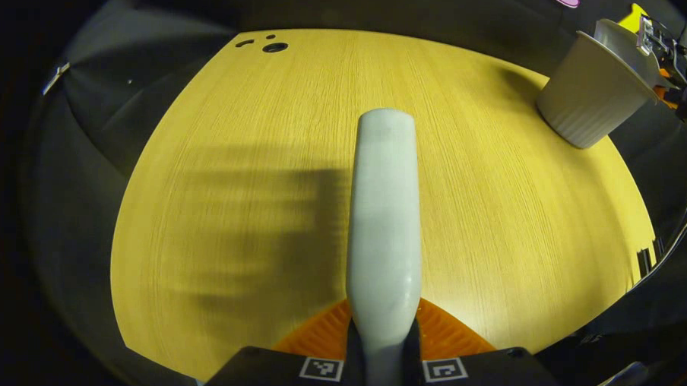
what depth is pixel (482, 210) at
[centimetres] 25.1 cm
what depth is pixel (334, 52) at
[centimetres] 40.7 cm
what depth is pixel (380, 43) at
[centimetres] 44.1 cm
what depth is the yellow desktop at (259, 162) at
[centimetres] 27.2 cm
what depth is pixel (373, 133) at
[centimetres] 13.2 cm
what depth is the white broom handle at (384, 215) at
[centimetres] 11.0 cm
